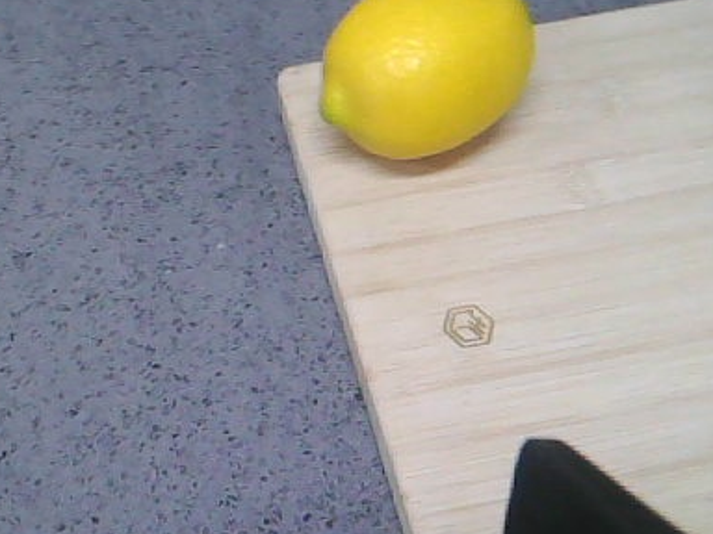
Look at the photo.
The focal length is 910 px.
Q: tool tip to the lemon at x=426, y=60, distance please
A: 23.1 centimeters
